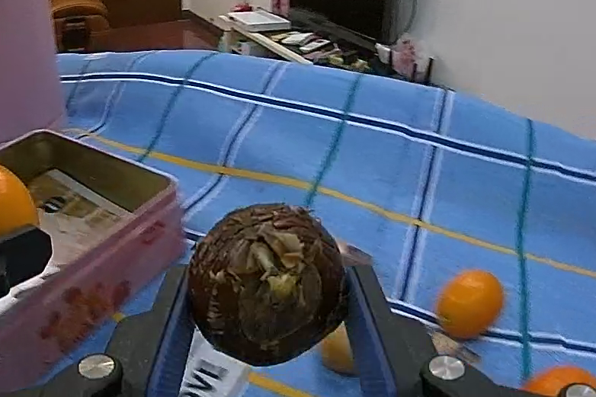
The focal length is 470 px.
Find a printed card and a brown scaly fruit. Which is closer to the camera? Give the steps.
Printed card: at (208, 394), depth ~ 19.3 cm
Brown scaly fruit: at (265, 283), depth ~ 9.9 cm
Compare the depths: 9.9 < 19.3
Answer: brown scaly fruit
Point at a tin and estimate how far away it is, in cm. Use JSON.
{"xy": [139, 234], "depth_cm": 24.1}
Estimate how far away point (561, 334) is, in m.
0.217
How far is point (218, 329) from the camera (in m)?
0.103
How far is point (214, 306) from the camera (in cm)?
10.3
